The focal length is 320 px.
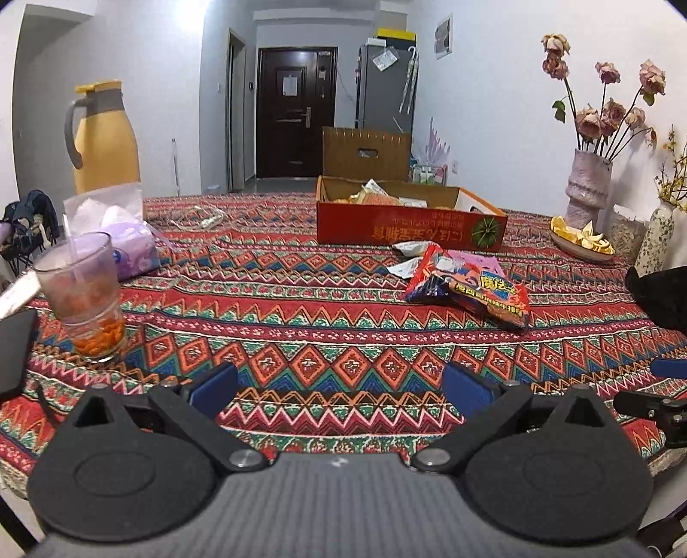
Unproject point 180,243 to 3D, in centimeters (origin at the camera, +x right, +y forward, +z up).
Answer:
(-27.4, 49.5, 7.2)

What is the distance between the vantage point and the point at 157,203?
2.418ft

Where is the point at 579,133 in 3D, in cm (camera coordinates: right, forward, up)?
(62.2, 59.3, 39.7)

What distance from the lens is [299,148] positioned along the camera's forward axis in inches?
181.84

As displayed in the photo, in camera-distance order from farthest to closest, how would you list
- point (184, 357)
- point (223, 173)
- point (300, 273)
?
point (223, 173) > point (300, 273) > point (184, 357)

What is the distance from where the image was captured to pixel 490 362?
279mm

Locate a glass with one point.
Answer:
(84, 296)

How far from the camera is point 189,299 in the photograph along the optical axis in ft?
1.15

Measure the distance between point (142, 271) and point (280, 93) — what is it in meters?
4.80

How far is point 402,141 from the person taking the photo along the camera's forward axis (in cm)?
132.4

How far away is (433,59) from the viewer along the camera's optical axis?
212.9 cm

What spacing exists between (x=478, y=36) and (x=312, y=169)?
3.67 m

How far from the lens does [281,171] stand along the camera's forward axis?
4.75m

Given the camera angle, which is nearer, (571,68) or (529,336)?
(529,336)

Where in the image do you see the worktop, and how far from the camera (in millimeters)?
[301,309], 346 millimeters

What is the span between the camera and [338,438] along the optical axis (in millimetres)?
207

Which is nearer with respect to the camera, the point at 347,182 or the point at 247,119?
the point at 347,182

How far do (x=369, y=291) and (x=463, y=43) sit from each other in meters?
2.13

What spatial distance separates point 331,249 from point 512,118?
52.86 inches
